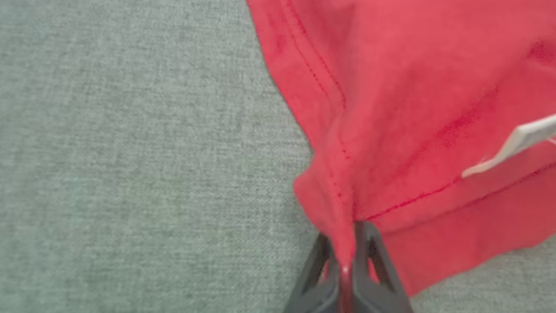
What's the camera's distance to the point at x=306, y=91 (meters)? ~0.136 m
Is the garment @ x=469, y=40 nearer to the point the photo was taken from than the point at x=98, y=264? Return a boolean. false
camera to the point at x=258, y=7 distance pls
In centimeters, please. ~16.0 cm
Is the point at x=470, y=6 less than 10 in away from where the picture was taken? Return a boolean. true
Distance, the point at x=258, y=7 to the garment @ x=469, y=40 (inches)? ~3.1 in
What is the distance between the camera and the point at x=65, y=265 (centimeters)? ~10.2 cm
